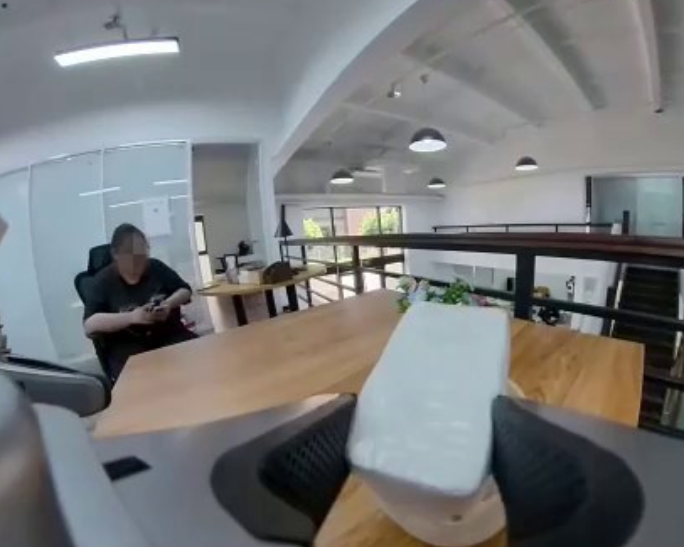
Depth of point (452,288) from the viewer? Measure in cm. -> About 46 cm
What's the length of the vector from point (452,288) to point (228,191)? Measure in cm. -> About 693 cm
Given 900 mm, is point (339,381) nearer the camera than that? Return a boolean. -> True
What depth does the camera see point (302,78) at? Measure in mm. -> About 2459 mm
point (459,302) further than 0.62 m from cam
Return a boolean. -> False
